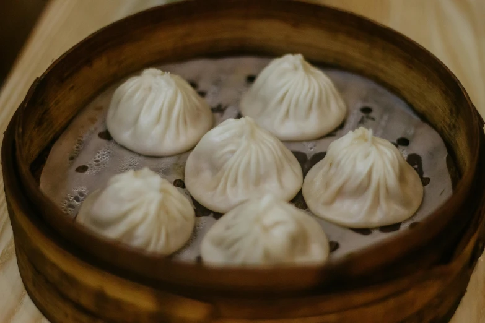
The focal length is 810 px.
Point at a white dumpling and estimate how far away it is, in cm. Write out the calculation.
Pixel: (265, 236)
Opposite edges: (204, 237), (324, 234)
Size in pixels = √((324 - 204)² + (237 - 234)²) = 120 px
True size ≈ 4.8 cm
Depth = focal length × true size / size in pixels = 810 × 4.8 / 120 = 32.4 cm
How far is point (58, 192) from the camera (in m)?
0.356
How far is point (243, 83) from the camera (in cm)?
41.8
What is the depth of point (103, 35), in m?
0.378
